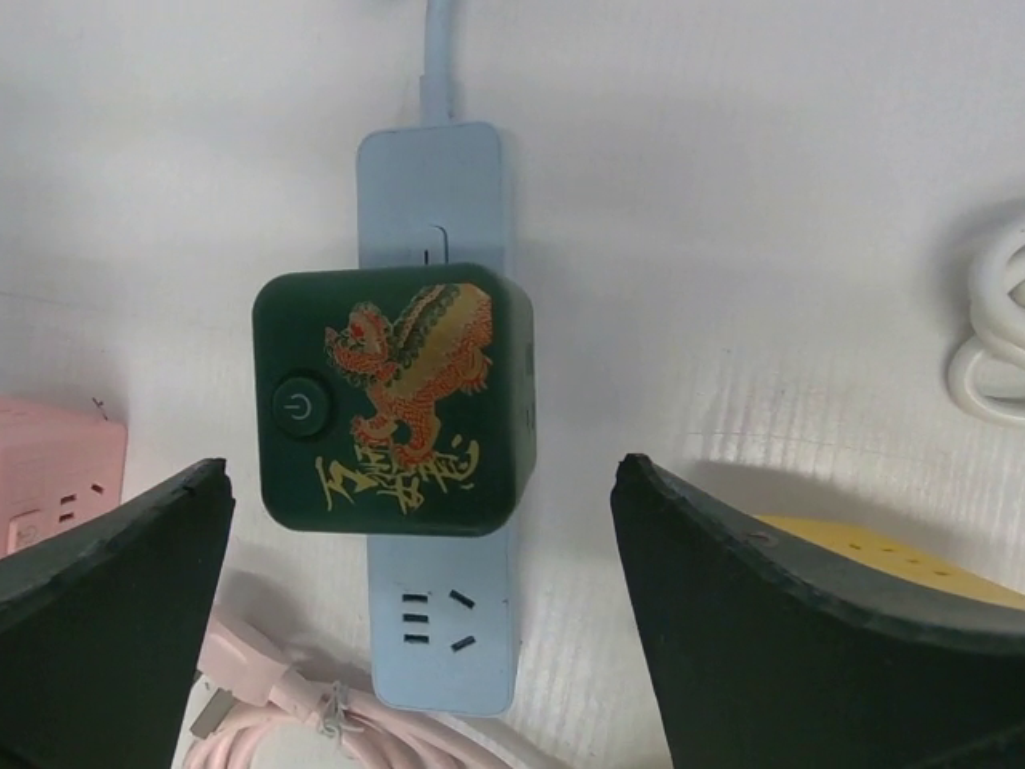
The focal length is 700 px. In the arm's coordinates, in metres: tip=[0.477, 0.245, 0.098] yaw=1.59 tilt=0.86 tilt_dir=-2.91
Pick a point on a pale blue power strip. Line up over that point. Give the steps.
Pale blue power strip: pixel (436, 641)
Where the gripper would land: (419, 464)
Offset right in the picture ≈ -0.009 m (as if seen from straight overhead; perspective puts the point's pixel right of the landing spot)
Offset up in the picture ≈ -0.062 m
Picture right, in the arm's axes = (cos(yaw), sin(yaw)) = (cos(1.59), sin(1.59)) = (-0.019, 1.000)
Picture up, in the arm's axes = (-sin(yaw), cos(yaw)) = (-1.000, -0.019)
Move = offset right × picture right + offset up × picture up = -0.009 × (-0.019, 1.000) + (-0.062) × (-1.000, -0.019) = (0.062, -0.008) m
Target = tip + move = (0.477, 0.245) + (0.062, -0.008) = (0.539, 0.237) m
Distance to move = √(0.062² + (-0.008)²) = 0.063 m
Lined up before the move (within 0.02 m)? 0.063 ≥ 0.02, so no
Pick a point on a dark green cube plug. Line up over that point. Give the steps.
Dark green cube plug: pixel (396, 401)
Where the gripper would land: (419, 464)
Offset right in the picture ≈ -0.003 m
Offset up in the picture ≈ 0.014 m
Picture right, in the arm's axes = (cos(yaw), sin(yaw)) = (cos(1.59), sin(1.59)) = (-0.019, 1.000)
Picture up, in the arm's axes = (-sin(yaw), cos(yaw)) = (-1.000, -0.019)
Move = offset right × picture right + offset up × picture up = -0.003 × (-0.019, 1.000) + 0.014 × (-1.000, -0.019) = (-0.014, -0.003) m
Target = tip + move = (0.477, 0.245) + (-0.014, -0.003) = (0.463, 0.242) m
Distance to move = √((-0.014)² + (-0.003)²) = 0.014 m
Lined up before the move (within 0.02 m)? 0.014 < 0.02, so yes
